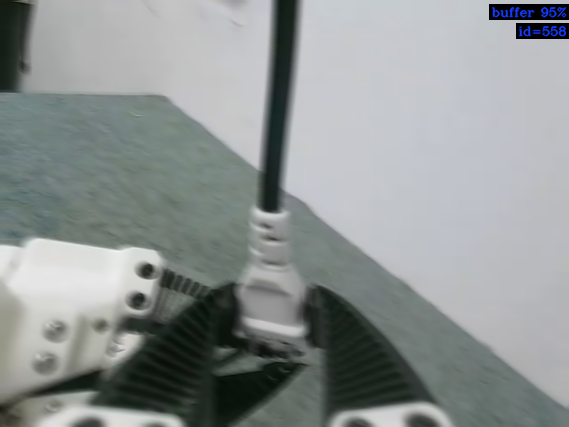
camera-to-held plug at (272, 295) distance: 11 centimetres
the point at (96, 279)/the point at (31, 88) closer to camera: the point at (96, 279)
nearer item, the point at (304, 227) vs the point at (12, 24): the point at (304, 227)
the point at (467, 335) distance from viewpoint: 50 centimetres
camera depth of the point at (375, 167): 54 centimetres
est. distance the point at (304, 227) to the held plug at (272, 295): 46 centimetres
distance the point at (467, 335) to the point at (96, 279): 48 centimetres
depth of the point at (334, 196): 59 centimetres
